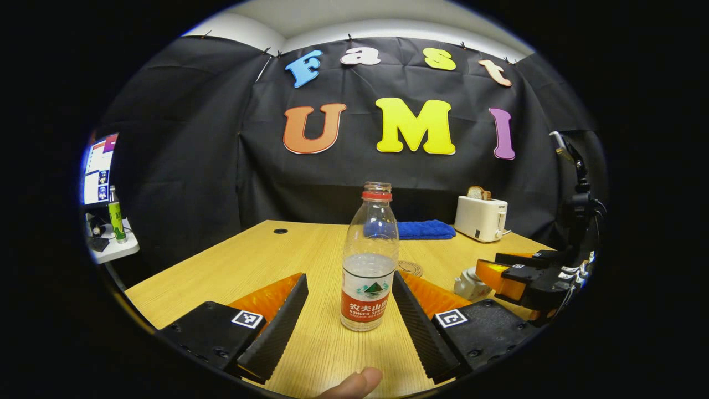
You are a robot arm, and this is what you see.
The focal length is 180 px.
### Which is the more distant of point (x=332, y=270) and point (x=368, y=331)?
Given point (x=332, y=270) and point (x=368, y=331), the farther one from the lens is point (x=332, y=270).

### From point (x=368, y=331), how far is point (x=208, y=230)?
The actual distance between point (x=368, y=331) and point (x=208, y=230) is close to 0.763 metres.

### How far from the camera would you say point (x=260, y=259) is?
From where the picture was taken, point (x=260, y=259) is about 0.356 metres away.

### What's the distance to point (x=208, y=230) from the camera position?
The camera's distance to point (x=208, y=230) comes out to 0.570 metres.

### Camera-to-point (x=259, y=123) range?
The distance from the camera to point (x=259, y=123) is 0.677 metres.

